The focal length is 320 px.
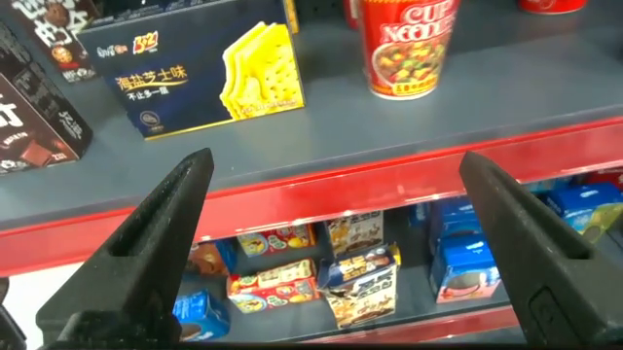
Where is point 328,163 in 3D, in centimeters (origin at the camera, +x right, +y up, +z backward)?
(1.4, 1.1, -25.4)

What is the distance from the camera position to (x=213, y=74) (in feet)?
0.90

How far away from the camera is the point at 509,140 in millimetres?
247

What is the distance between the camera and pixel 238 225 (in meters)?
0.26

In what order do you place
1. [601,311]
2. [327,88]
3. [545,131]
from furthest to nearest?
[327,88] → [545,131] → [601,311]

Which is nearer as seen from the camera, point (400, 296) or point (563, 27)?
point (563, 27)

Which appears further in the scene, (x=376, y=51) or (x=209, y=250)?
(x=209, y=250)

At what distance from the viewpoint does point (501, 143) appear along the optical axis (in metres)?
0.25

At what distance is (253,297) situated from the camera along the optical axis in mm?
543

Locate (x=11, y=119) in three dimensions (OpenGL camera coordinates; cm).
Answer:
(-25.3, 4.9, -26.4)

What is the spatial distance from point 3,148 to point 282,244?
17.23 inches

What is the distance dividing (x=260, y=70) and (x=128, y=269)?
0.766ft

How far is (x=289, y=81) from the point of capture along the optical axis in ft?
0.94

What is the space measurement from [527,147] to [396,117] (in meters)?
0.10

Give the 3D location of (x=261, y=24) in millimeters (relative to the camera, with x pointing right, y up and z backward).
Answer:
(-40, 122, -251)

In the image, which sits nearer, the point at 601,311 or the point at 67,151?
the point at 601,311

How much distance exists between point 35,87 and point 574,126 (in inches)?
17.46

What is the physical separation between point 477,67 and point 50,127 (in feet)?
1.31

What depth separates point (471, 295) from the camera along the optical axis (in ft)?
1.75

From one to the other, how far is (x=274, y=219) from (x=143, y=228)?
0.17 metres

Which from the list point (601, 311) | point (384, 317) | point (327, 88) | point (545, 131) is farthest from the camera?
point (384, 317)

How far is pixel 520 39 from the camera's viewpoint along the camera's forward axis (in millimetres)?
331

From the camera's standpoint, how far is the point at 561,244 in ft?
0.27
